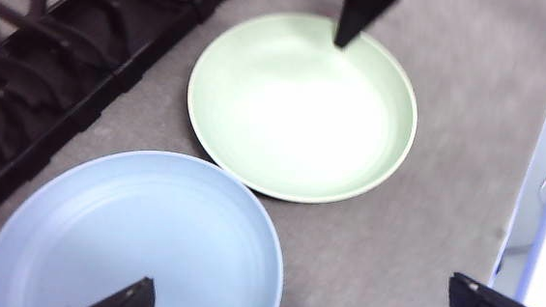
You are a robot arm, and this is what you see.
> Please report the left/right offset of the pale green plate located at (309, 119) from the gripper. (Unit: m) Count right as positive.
0.006
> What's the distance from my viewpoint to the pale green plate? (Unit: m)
0.407
